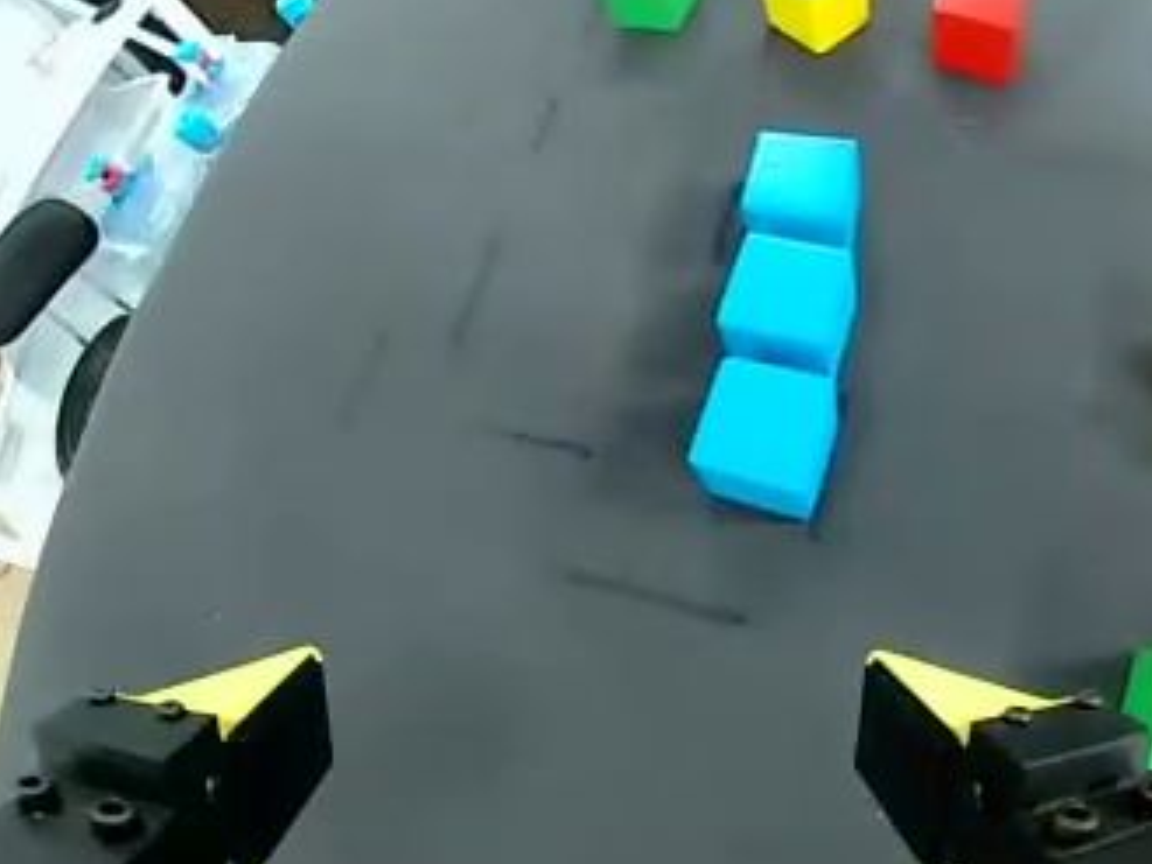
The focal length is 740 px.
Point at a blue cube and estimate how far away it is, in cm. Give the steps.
Location: (761, 445)
Opposite edges: (702, 417), (830, 454)
Size in the image = sqrt((830 - 702)^2 + (454 - 417)^2) = 133 px
True size: about 3.3 cm
Depth = focal length * true size / size in the image = 740 * 3.3 / 133 = 18.4 cm
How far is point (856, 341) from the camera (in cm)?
20.6
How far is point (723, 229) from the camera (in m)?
0.237
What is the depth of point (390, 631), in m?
0.221
